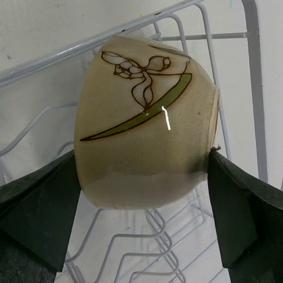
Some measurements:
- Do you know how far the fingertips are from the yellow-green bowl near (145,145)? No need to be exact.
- 22 millimeters
